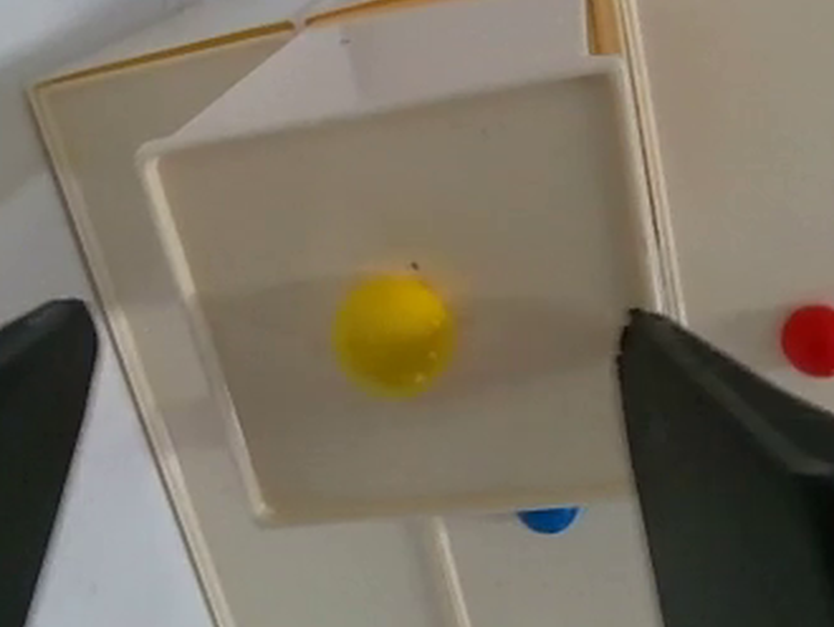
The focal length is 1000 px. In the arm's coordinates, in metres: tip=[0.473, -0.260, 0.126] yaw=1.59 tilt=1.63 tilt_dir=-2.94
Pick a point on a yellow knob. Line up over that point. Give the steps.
Yellow knob: at (395, 324)
Spot straight below the gripper: (346, 330)
Offset right in the image ≈ 0.003 m
Offset up in the image ≈ 0.001 m
Image right, in the arm's axes = (cos(yaw), sin(yaw)) = (cos(1.59), sin(1.59)) = (-0.019, 1.000)
Image up, in the arm's axes = (-sin(yaw), cos(yaw)) = (-1.000, -0.019)
Move = offset right · image right + offset up · image up = 0.003 · (-0.019, 1.000) + 0.001 · (-1.000, -0.019) = (-0.001, 0.003) m
New position = tip + move = (0.473, -0.260) + (-0.001, 0.003) = (0.472, -0.257) m
Distance to move = √((-0.001)² + 0.003²) = 0.003 m
Lined up before moving (within 0.02 m)? 0.003 < 0.02, so yes
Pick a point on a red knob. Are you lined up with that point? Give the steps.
Red knob: at (817, 334)
Spot straight below the gripper: (346, 330)
Offset right in the image ≈ 0.112 m
Offset up in the image ≈ 0.077 m
Image right, in the arm's axes = (cos(yaw), sin(yaw)) = (cos(1.59), sin(1.59)) = (-0.019, 1.000)
Image up, in the arm's axes = (-sin(yaw), cos(yaw)) = (-1.000, -0.019)
Move = offset right · image right + offset up · image up = 0.112 · (-0.019, 1.000) + 0.077 · (-1.000, -0.019) = (-0.079, 0.111) m
New position = tip + move = (0.473, -0.260) + (-0.079, 0.111) = (0.394, -0.149) m
Distance to move = √((-0.079)² + 0.111²) = 0.136 m
Lined up (within 0.02 m)? 0.136 ≥ 0.02, so no
